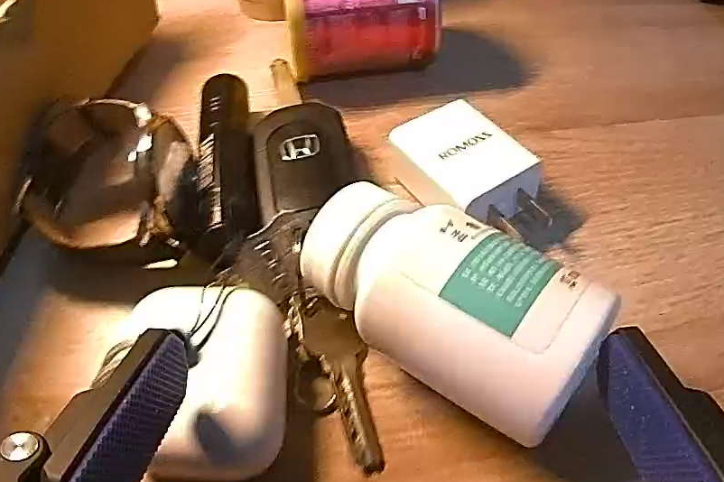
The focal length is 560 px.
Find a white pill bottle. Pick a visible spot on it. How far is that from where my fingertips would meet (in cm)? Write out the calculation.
Where the fingertips would meet: pixel (395, 328), depth ≈ 12.9 cm
White pill bottle: pixel (487, 319), depth ≈ 11.1 cm
Ahead = object depth - fingertip depth = 11.1 - 12.9 = -1.8 cm
Right of the fingertips ≈ 1.9 cm
Down from the fingertips ≈ -0.7 cm
Straight-line distance = √(ahead² + right² + down²) = √((-1.8)² + 1.9² + (-0.7)²) = 2.7 cm
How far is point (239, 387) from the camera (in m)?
0.121
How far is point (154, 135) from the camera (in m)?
0.156
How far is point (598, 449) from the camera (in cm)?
12.6
